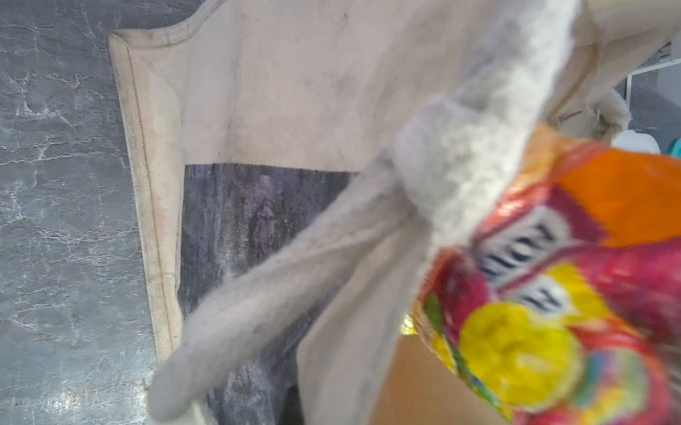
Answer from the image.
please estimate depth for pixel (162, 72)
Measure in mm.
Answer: 260mm
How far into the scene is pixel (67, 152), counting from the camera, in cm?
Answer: 23.4cm
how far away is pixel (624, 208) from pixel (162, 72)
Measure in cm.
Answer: 29.7cm
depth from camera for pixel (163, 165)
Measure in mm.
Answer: 263mm
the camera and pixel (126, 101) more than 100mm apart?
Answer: yes
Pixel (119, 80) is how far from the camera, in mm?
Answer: 249mm
